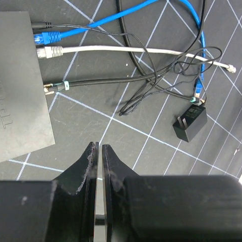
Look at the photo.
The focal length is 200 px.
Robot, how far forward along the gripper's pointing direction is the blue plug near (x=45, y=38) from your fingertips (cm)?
About 14.0 cm
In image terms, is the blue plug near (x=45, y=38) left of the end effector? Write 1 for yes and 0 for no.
1
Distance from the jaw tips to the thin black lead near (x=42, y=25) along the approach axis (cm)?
About 14.4 cm
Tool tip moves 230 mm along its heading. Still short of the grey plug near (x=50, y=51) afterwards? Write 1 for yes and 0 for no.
0
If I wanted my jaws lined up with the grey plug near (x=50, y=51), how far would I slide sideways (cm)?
Left: 5.9 cm
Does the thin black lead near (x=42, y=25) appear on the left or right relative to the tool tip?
Left
